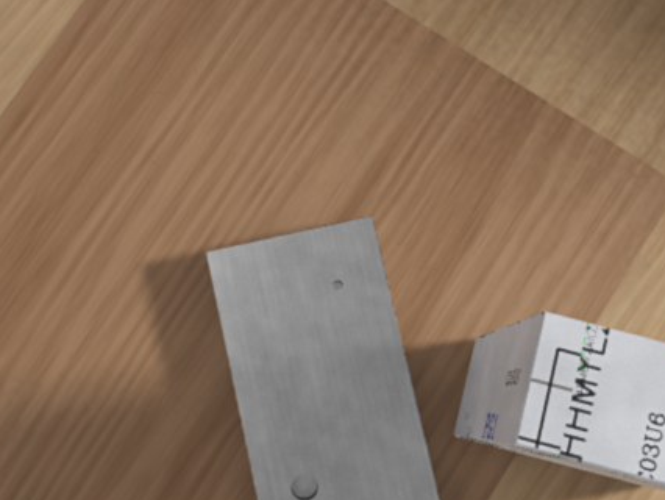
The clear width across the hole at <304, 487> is 0.5 inches.
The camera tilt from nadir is 8 degrees.
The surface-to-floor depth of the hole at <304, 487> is 0.8 inches.
